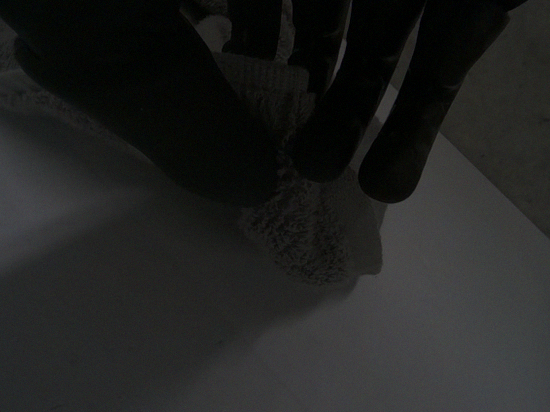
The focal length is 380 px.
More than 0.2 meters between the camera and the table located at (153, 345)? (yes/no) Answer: no
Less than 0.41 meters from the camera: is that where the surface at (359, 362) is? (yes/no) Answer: yes
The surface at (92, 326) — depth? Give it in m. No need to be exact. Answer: 0.14 meters
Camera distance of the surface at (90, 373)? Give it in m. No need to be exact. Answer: 0.13 meters
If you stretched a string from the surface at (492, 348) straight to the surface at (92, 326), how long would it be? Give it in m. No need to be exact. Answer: 0.27 meters
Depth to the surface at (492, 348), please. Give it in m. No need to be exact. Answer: 0.28 meters
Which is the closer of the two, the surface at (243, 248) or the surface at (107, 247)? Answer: the surface at (107, 247)
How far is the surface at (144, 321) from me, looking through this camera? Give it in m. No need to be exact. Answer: 0.15 meters
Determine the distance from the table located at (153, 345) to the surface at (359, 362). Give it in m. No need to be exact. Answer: 0.11 meters
